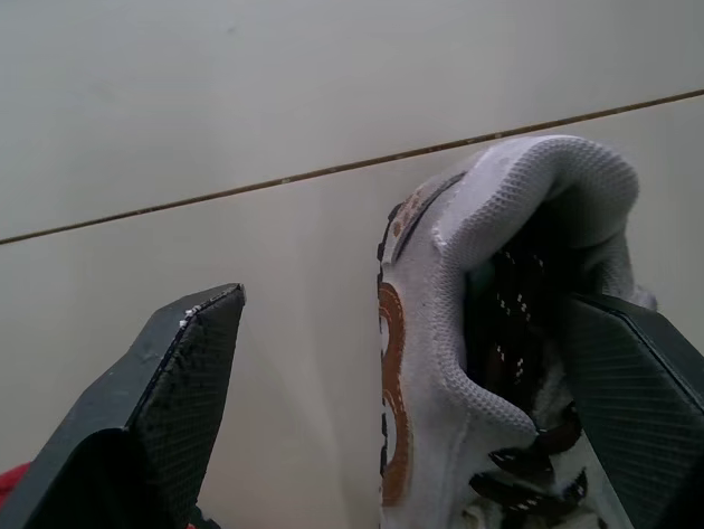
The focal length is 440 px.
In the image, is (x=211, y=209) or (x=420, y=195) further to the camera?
(x=211, y=209)

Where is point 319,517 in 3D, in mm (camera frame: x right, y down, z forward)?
(-10, 79, 137)

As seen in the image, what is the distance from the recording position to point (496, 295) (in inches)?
3.65

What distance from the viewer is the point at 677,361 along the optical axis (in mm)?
65

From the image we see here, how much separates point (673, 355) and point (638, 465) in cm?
1.9

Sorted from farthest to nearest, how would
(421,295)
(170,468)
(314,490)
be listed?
(314,490) → (421,295) → (170,468)

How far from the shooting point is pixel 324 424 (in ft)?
0.457

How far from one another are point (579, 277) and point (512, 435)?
0.116 ft

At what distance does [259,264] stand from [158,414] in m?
0.088

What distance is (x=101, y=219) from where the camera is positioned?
155 mm

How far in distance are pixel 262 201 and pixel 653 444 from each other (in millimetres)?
123

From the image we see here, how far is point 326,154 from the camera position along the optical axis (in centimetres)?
14.8

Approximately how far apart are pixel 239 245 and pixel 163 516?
96 millimetres

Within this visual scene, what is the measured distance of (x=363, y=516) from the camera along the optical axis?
0.136 metres

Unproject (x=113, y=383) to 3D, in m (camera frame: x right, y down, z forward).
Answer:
(-0.035, 0.017, 0.063)

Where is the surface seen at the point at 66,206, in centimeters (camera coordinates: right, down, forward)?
(-10.3, -2.1, 15.6)

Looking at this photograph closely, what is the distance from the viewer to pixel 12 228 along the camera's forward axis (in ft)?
0.518

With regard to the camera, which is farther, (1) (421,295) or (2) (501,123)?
(2) (501,123)

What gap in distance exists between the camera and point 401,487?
0.098m

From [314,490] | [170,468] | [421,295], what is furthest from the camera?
[314,490]

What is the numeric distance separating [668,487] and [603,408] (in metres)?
0.017

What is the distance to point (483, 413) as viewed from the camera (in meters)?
0.078

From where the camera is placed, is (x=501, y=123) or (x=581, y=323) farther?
(x=501, y=123)
